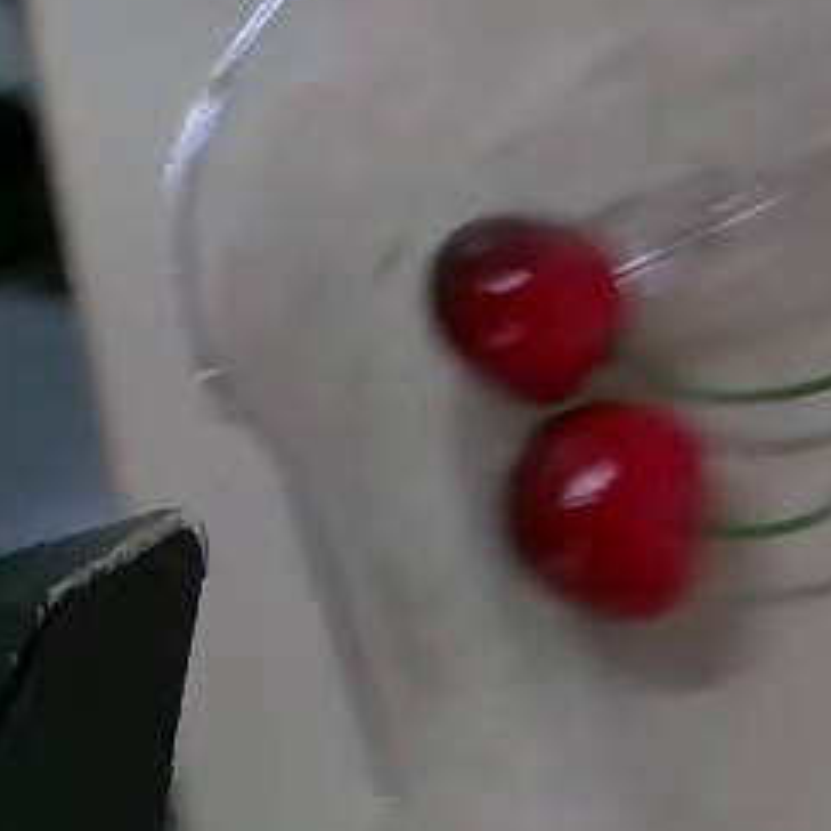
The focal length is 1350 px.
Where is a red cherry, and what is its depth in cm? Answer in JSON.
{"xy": [524, 299], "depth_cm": 19.2}
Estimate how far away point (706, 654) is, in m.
0.202
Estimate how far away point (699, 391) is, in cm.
20.9
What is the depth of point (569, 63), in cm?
22.3
